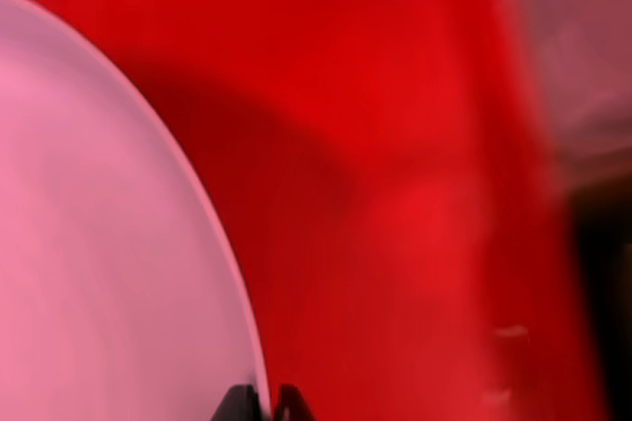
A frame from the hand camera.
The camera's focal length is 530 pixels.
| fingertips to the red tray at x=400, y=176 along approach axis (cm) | 10.6 |
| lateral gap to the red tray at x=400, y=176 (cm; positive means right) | +4.7 |
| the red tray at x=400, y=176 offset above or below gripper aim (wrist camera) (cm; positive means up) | +0.5 |
